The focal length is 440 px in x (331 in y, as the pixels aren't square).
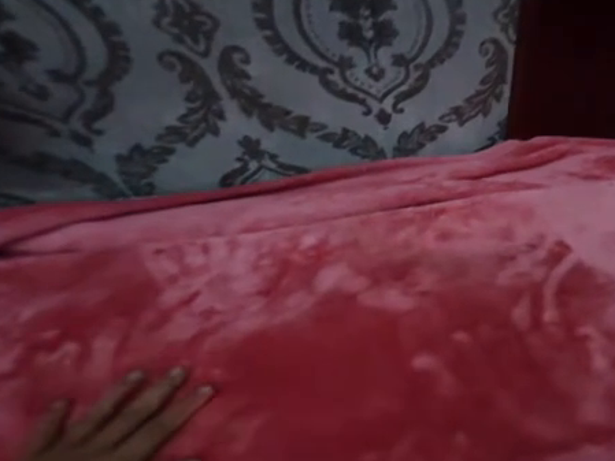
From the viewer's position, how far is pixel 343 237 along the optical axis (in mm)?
489

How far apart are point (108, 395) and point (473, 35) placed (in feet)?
1.946

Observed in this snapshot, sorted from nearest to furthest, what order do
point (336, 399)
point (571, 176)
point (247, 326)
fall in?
point (336, 399)
point (247, 326)
point (571, 176)

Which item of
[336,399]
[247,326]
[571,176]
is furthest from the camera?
[571,176]

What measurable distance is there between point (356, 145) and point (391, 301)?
1.175 ft

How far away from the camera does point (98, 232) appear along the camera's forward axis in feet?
1.930

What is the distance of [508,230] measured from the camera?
0.441 m

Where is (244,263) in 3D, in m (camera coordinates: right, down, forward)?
(-0.058, 0.045, 0.489)

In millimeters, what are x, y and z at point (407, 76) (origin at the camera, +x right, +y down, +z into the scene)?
(123, -249, 576)

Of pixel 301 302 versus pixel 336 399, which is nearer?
pixel 336 399

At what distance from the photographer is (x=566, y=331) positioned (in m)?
0.324

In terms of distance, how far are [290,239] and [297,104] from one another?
242mm

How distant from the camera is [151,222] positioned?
587mm

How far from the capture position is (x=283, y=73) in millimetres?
588

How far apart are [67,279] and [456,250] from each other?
37.2cm

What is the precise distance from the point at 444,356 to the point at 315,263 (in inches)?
7.26

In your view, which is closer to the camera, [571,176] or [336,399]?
[336,399]

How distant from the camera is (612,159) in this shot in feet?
1.740

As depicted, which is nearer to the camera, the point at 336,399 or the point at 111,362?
the point at 336,399

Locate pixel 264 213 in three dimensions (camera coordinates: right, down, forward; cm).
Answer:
(-4.4, -2.2, 55.8)

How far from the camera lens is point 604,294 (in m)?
0.345

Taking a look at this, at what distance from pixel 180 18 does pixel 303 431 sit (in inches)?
20.59

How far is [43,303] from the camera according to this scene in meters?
0.502
